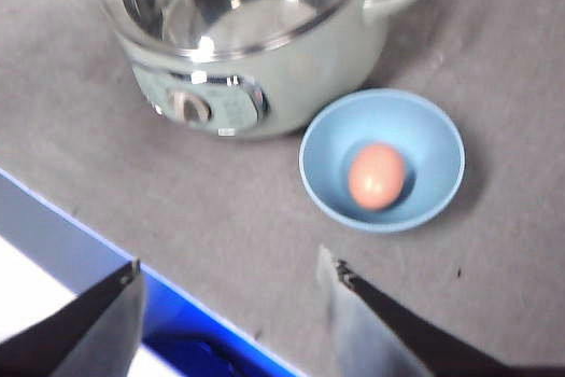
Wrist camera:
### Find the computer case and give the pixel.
Computer case not visible

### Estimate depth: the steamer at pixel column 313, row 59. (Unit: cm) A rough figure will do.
36 centimetres

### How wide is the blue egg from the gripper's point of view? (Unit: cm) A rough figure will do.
Can't see any blue egg

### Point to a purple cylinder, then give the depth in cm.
Not visible

